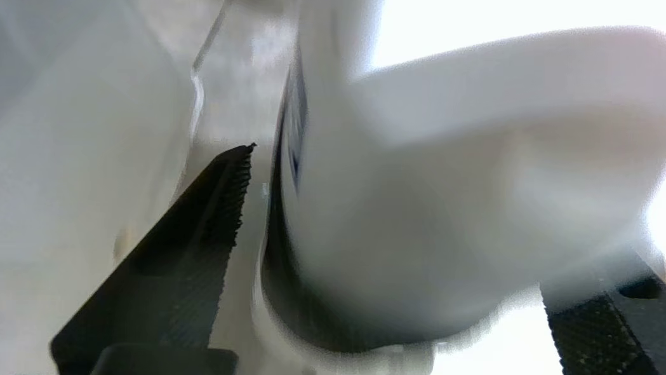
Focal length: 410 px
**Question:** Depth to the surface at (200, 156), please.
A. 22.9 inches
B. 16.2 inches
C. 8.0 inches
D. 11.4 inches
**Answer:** D. 11.4 inches

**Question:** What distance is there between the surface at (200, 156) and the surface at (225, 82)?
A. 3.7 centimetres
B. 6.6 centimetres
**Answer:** B. 6.6 centimetres

